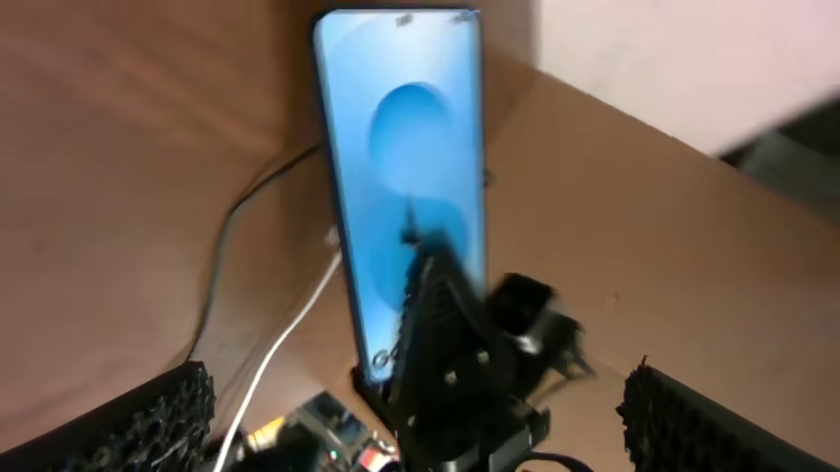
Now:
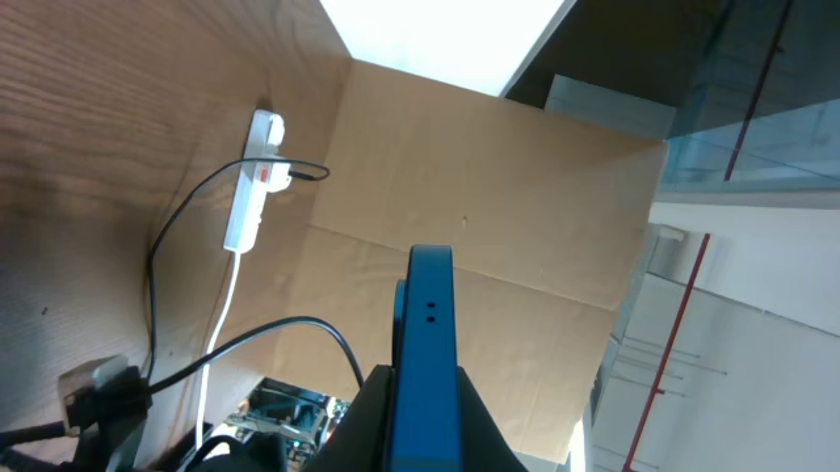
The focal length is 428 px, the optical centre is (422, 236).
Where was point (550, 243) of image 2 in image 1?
[729, 365]
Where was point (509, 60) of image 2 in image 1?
[770, 106]
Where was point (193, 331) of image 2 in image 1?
[258, 326]
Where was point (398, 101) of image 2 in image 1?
[576, 129]
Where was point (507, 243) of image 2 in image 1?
[665, 343]
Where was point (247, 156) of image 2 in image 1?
hidden
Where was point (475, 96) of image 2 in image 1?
[680, 147]
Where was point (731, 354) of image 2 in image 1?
out of view
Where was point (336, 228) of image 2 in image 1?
hidden
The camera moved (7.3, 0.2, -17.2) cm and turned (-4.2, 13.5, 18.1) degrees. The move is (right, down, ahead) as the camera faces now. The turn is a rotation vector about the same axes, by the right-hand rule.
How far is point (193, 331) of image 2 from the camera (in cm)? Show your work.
Same point in image 1: (258, 326)
Lens distortion: small
With the camera's turn undone = (258, 326) rotated by (4.2, -13.5, -18.1) degrees = (172, 371)
Shift in y = 371 - 331 = 40 px
Pixels from centre = 371 - 236 = 135 px
Depth = (focal length * move down - pixels from centre * move ahead) / shift = (428 * 0.2 - 135 * (-17.2)) / 40 = (85.6 - (-2322)) / 40 = 2407.6 / 40 = 60.2 cm
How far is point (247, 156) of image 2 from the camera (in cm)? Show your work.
Same point in image 1: hidden, so can't triangulate
Depth ≈ 60.2 cm
